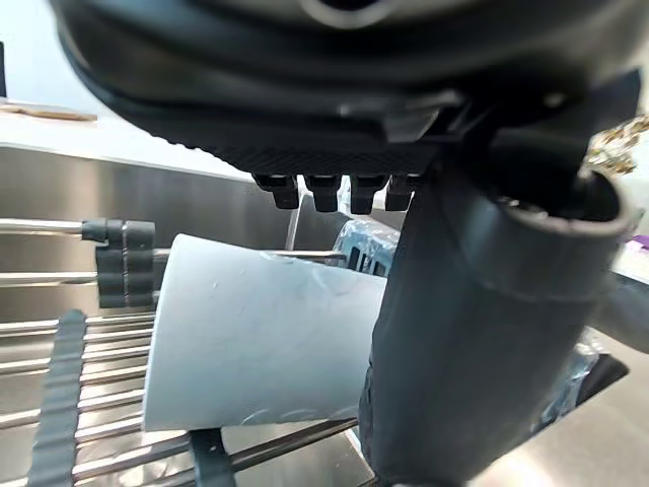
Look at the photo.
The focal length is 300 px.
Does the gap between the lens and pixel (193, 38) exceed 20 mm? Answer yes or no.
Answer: Yes.
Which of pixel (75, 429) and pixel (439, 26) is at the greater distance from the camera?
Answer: Pixel (75, 429).
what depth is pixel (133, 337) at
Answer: 149 mm.
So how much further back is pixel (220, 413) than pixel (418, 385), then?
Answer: 33 mm.
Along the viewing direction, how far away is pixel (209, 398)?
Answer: 95 mm.
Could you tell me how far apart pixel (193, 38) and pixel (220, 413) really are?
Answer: 98 mm.
